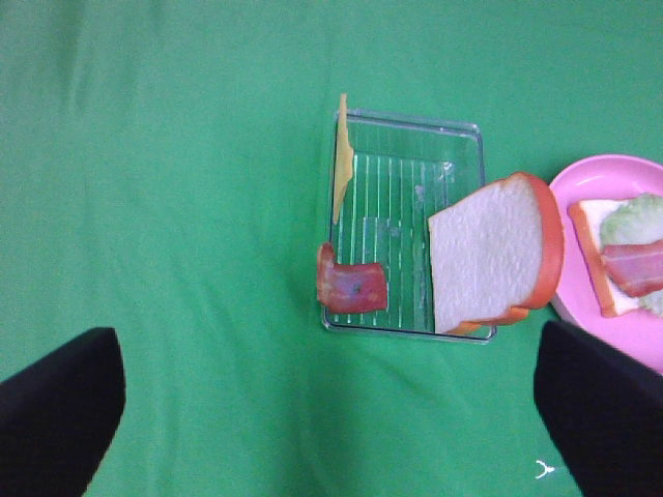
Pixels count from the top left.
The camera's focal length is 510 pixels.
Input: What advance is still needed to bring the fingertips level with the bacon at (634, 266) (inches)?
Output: 11.7
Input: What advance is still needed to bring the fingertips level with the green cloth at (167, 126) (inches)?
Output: 14.3
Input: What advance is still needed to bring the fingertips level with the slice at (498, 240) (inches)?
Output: 9.2
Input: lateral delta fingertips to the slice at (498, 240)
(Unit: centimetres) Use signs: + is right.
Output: +12.3
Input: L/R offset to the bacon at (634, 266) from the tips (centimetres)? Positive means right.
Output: +26.7
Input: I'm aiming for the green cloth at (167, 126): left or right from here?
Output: left
